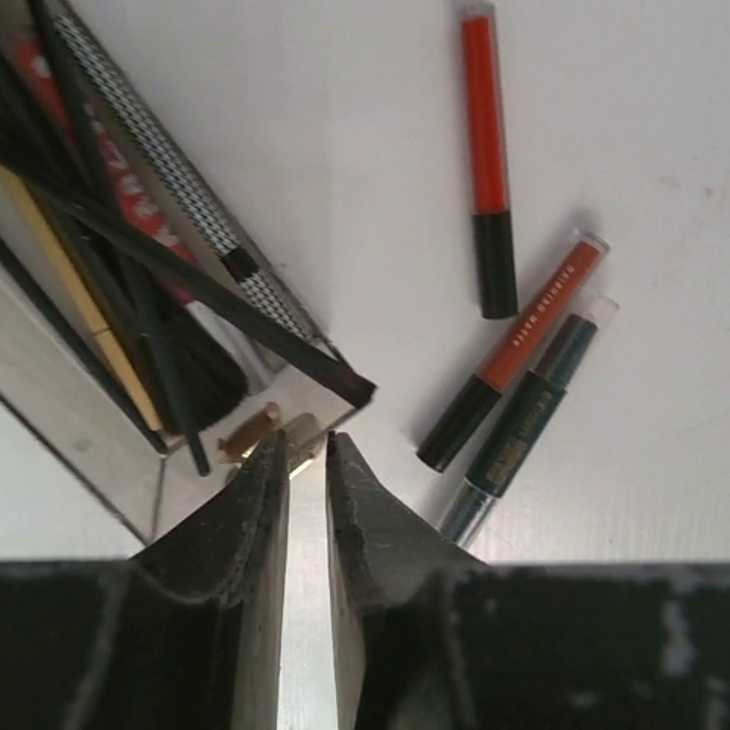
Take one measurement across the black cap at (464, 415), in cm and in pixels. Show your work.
True size ~ 3.7 cm
Edges: (428, 463), (488, 384)
Size in pixels = sqrt((488 - 428)**2 + (463 - 384)**2) = 99 px
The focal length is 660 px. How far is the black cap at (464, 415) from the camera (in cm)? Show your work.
Depth = focal length * true size / size in pixels = 660 * 3.7 / 99 = 24.7 cm
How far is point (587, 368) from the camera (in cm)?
26.2
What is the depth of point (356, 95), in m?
0.222
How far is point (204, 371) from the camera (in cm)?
22.6
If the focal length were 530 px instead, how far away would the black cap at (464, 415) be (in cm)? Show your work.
Depth = focal length * true size / size in pixels = 530 * 3.7 / 99 = 19.8 cm
